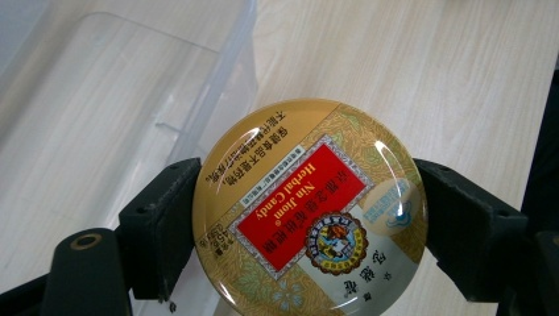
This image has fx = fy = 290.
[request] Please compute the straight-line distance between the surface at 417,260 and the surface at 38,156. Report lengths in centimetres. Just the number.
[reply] 27.7
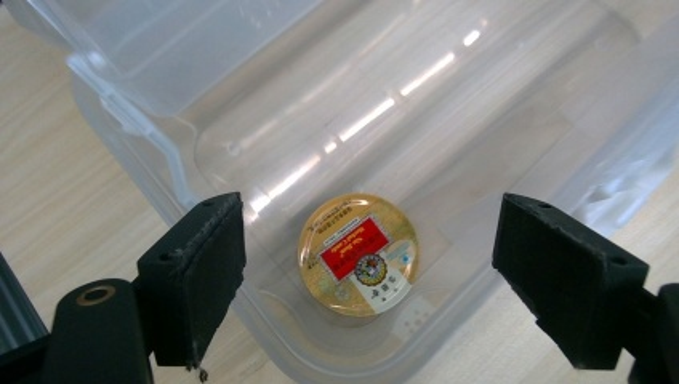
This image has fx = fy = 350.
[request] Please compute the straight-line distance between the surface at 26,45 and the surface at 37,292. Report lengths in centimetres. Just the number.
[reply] 19.0
